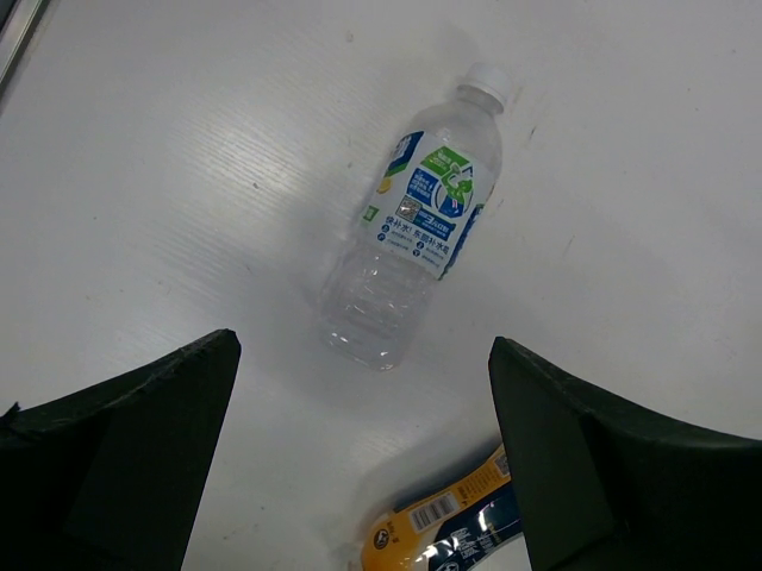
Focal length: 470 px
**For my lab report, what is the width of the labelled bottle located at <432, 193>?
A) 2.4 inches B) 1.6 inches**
A

